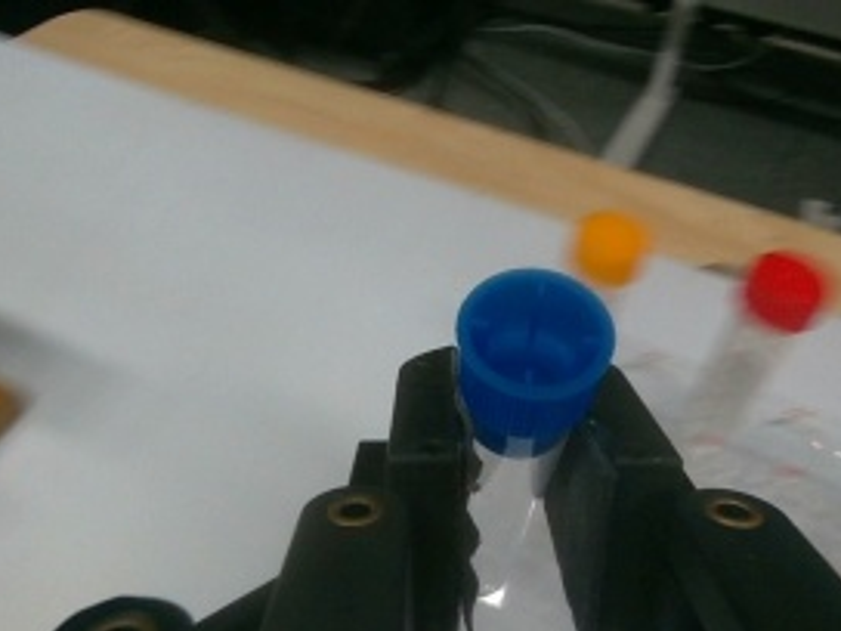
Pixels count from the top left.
**Tell me if the orange cap near (610, 252) would slide into a 0.8 cm opening without touching the sides.**
Nope

